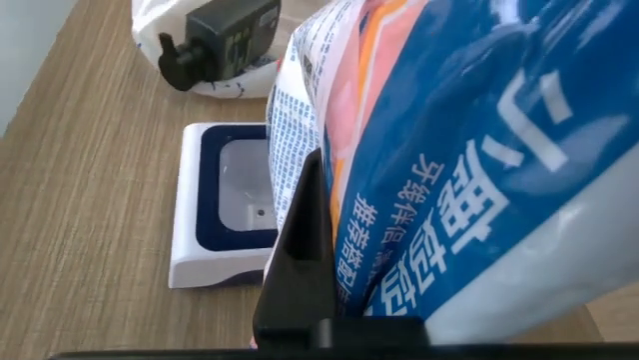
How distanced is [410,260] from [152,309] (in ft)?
0.579

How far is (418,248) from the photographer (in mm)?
63

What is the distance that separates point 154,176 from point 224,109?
0.086 meters

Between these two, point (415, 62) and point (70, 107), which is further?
point (70, 107)

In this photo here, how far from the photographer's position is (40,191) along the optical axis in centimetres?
20.1

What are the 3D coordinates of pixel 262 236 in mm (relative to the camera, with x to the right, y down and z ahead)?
(-33, 33, 187)

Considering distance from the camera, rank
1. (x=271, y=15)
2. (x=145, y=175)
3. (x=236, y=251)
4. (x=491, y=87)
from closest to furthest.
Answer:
(x=491, y=87)
(x=236, y=251)
(x=145, y=175)
(x=271, y=15)

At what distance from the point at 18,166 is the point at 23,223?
42 mm

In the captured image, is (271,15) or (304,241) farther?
(271,15)

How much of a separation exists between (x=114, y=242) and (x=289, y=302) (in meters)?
0.173

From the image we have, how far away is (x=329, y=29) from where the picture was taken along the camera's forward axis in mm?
86

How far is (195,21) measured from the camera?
0.255 meters

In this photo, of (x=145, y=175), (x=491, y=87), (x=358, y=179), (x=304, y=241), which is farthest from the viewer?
(x=145, y=175)

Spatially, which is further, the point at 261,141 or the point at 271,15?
the point at 271,15

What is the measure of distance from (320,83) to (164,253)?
0.168 m

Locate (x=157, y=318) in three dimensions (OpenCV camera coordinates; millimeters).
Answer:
(-92, 80, 184)

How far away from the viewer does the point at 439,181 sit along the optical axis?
0.185 ft

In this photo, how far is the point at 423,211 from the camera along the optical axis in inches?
2.39

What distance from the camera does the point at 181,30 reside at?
0.267 m

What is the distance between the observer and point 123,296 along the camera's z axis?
0.185 m

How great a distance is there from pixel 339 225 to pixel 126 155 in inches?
8.38

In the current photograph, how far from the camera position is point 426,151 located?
5.4 cm

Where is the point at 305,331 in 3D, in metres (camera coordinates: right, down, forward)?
(-0.003, 0.032, 0.068)
